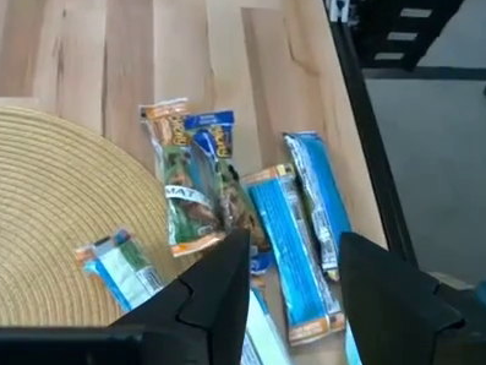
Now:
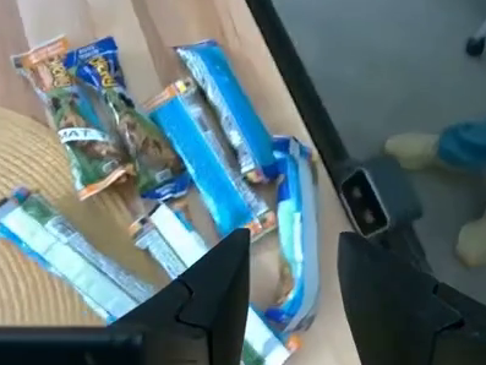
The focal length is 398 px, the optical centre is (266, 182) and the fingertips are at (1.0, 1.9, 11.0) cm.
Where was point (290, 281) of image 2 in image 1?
out of view
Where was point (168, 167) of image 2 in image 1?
[256, 244]
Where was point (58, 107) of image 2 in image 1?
[172, 163]
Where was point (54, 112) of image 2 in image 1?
[167, 167]
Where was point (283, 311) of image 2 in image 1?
out of view
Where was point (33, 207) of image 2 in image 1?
[129, 252]
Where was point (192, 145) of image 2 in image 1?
[282, 229]
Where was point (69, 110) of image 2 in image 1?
[181, 169]
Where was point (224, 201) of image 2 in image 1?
[301, 291]
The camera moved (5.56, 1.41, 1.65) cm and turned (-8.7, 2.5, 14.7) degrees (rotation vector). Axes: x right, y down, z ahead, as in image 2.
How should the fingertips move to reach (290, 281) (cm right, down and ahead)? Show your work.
Same point in image 1: out of view, so can't triangulate
Depth ≈ 26.5 cm
Right of the camera = (x − centre x) × depth ÷ focal length = (290 − 266) × 26.5 ÷ 398 = 1.6 cm
Down from the camera = (y − centre y) × depth ÷ focal length = (281 − 182) × 26.5 ÷ 398 = 6.6 cm
Offset = (right, down, depth) − fingertips = (1.6, 6.6, 26.5) − (1.0, 1.9, 11.0) = (0.6, 4.7, 15.5) cm
Between the fingers? no
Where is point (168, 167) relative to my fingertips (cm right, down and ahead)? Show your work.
Same point in image 1: (256, 244)
Lens distortion: small
Without the rotation = (256, 244) rotated by (8.7, -2.5, -14.7) degrees = (247, 186)
Parallax in x = 247 − 168 = 79 px
Pixels from centre = 247 − 266 = -19 px
Depth = (focal length × move right − pixels from centre × move ahead) ÷ parallax = (398 × 5.56 − (-19) × 1.65) ÷ 79 = (2212.88 − (-31.35)) ÷ 79 = 2244.23 ÷ 79 = 28.4 cm
Right of the camera = (x − centre x) × depth ÷ focal length = (168 − 266) × 28.4 ÷ 398 = -7.0 cm
Down from the camera = (y − centre y) × depth ÷ focal length = (167 − 182) × 28.4 ÷ 398 = -1.1 cm
Offset = (right, down, depth) − fingertips = (-7.0, -1.1, 28.4) − (1.0, 1.9, 11.0) = (-8.0, -3.0, 17.4) cm
Between the fingers? no
